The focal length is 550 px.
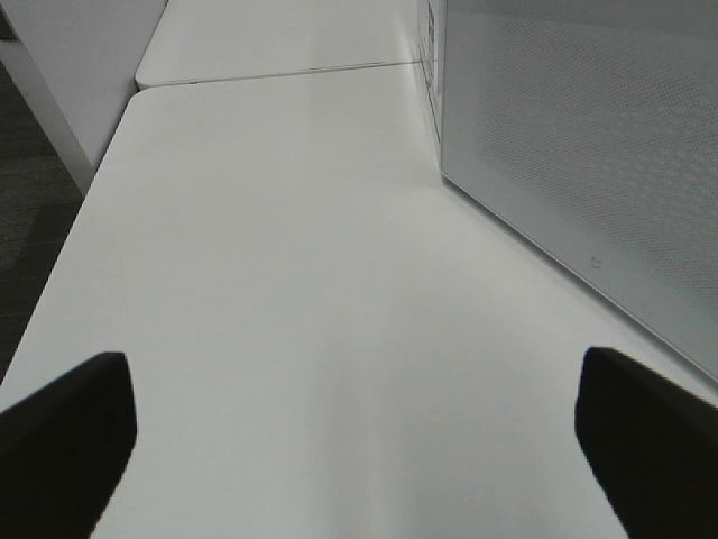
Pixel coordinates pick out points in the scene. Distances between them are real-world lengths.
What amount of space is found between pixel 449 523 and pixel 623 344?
0.590 ft

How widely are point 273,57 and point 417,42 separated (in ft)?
0.62

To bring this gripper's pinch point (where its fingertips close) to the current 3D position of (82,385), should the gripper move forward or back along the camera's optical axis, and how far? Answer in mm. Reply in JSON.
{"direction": "back", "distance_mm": 21}

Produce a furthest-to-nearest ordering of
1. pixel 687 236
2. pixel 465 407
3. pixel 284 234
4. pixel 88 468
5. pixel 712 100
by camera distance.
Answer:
1. pixel 284 234
2. pixel 465 407
3. pixel 687 236
4. pixel 712 100
5. pixel 88 468

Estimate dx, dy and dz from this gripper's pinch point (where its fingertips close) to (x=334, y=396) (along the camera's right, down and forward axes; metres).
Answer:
(-0.016, 0.075, 0.271)

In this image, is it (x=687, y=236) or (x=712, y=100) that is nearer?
(x=712, y=100)

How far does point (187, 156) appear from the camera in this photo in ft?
1.97

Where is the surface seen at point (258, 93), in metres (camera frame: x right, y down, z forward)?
(-0.119, -0.184, 0.674)

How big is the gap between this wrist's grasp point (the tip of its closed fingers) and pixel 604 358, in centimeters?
5.1

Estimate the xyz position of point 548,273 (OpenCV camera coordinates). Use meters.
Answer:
(0.154, 0.023, 0.449)

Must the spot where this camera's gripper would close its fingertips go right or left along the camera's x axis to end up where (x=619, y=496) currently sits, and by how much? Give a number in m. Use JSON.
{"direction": "right", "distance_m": 0.050}

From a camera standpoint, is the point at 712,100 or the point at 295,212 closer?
the point at 712,100

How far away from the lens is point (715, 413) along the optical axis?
3.62 inches

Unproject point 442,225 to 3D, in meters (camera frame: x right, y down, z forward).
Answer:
(0.077, -0.018, 0.496)

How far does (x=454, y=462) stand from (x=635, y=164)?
216 millimetres

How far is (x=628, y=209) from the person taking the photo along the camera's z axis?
0.36 metres

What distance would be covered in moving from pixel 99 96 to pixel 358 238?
36.1 centimetres

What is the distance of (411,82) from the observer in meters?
0.66

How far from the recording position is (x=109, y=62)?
66.1cm

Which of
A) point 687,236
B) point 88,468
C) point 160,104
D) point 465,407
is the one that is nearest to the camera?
point 88,468

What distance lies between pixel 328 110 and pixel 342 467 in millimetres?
409

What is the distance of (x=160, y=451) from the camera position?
0.38m

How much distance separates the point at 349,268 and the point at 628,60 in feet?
0.84

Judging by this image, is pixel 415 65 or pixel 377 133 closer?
pixel 377 133

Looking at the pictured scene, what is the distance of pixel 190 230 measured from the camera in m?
0.52

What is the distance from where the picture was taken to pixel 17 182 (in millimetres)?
1625

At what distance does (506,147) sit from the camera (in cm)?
43.7
